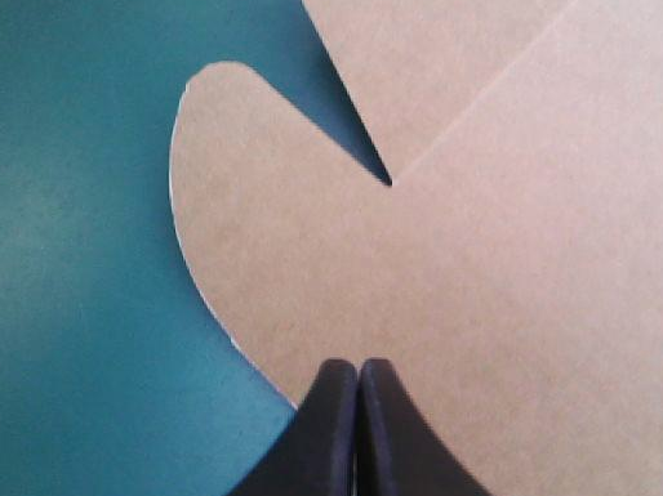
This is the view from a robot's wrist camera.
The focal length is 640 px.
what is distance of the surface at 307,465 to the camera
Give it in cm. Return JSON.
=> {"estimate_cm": 8.2}
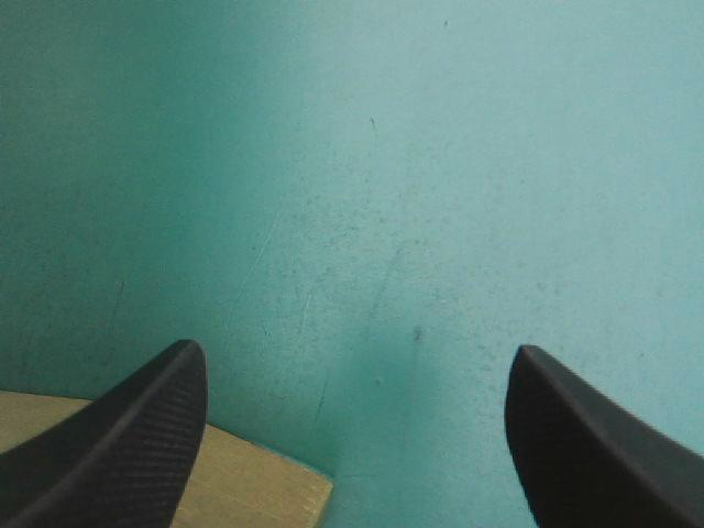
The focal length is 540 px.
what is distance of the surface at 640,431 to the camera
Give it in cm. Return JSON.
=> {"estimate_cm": 8.5}
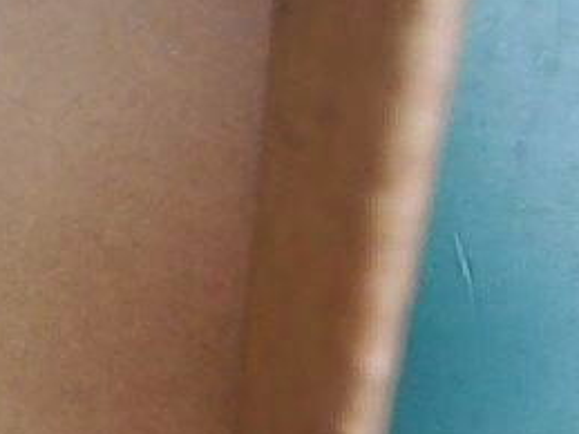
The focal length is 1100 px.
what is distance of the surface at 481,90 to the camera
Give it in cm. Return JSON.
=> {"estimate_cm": 20.4}
